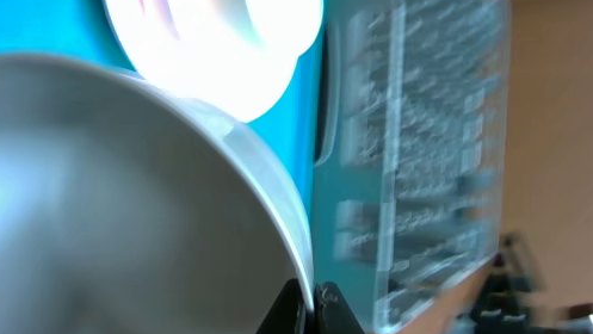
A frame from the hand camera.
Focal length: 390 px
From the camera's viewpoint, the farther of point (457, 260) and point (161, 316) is point (457, 260).
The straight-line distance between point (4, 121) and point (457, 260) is 645 mm.
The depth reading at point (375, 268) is 369 mm.
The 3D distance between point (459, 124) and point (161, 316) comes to 671 mm.
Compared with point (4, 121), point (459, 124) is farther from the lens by 589 mm.
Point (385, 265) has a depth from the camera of 364 mm.
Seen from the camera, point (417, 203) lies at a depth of 607 mm.
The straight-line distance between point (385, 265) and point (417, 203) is 268 mm.
